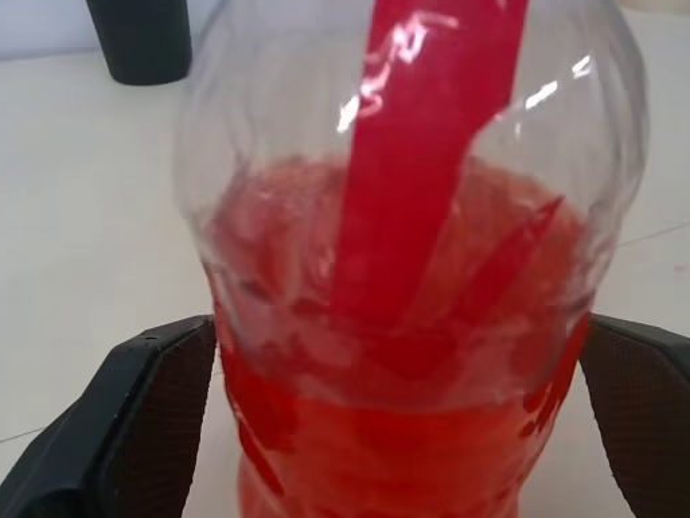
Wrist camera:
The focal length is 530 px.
Is the separation between the spot at column 129, row 392 and the camera under 4 centimeters?
Answer:
no
Okay, the spot at column 166, row 19 versus the spot at column 626, row 489: which one's closer to the camera?
Answer:
the spot at column 626, row 489
Find the real distance, not the image one, between the spot at column 626, row 489 and the spot at column 154, row 34.
Answer:
40.0 centimeters
From the camera, how far is the spot at column 662, row 361?
Answer:
7.3 centimeters
